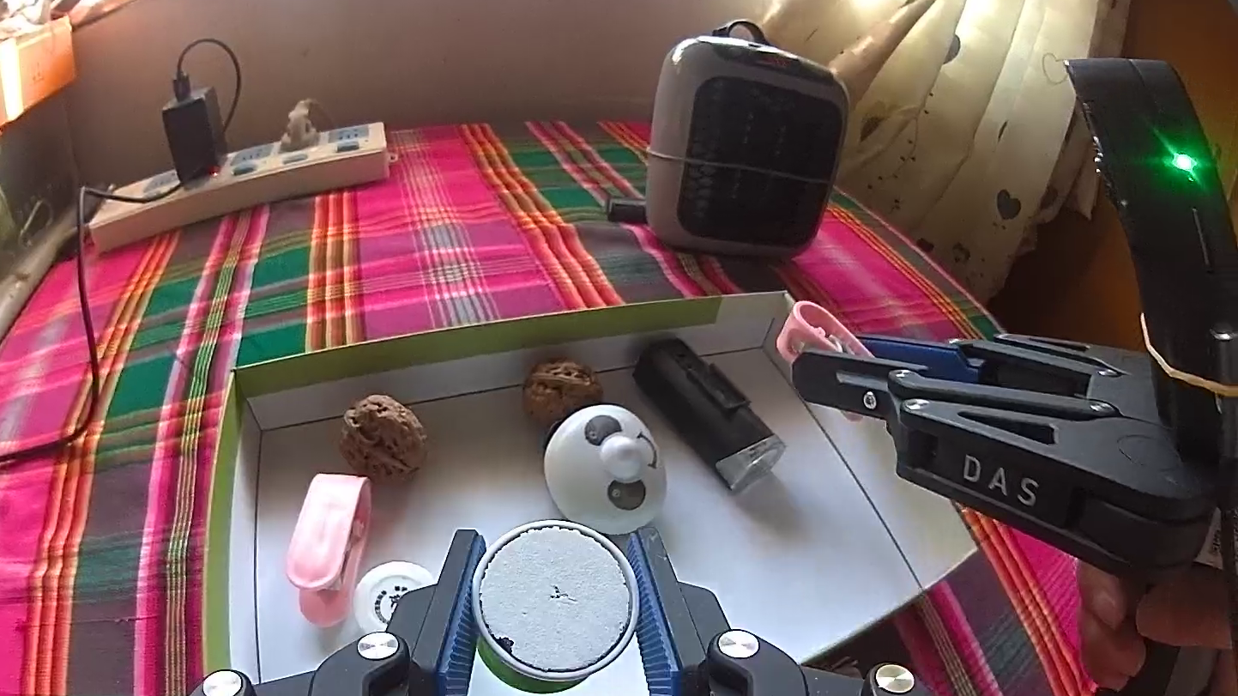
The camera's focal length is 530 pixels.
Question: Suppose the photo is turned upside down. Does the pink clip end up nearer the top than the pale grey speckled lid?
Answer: no

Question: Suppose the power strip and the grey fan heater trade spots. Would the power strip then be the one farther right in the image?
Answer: yes

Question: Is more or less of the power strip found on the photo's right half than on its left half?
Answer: less

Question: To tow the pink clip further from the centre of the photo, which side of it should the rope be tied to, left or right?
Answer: right

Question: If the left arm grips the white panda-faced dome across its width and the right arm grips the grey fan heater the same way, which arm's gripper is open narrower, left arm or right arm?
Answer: left arm

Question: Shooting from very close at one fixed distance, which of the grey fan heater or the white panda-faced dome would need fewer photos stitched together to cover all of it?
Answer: the white panda-faced dome

